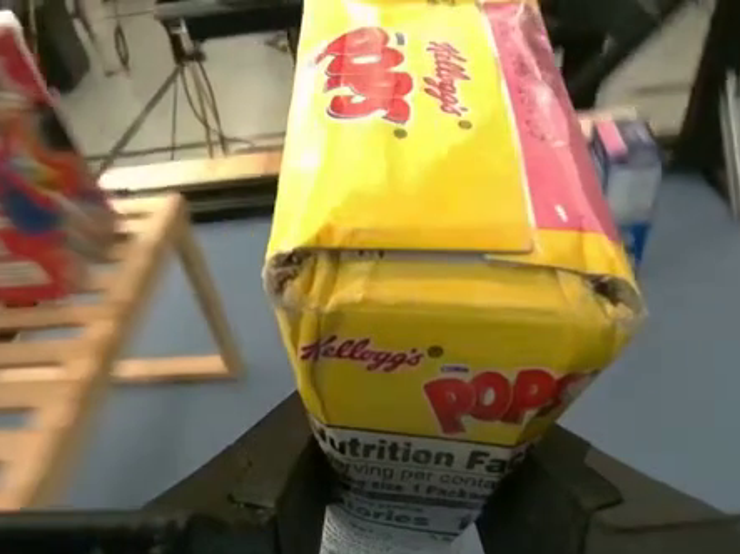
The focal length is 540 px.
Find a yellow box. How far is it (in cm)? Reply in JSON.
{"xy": [450, 277], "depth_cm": 6.2}
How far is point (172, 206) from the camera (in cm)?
35.5
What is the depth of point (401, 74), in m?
0.080
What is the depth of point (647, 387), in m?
0.393
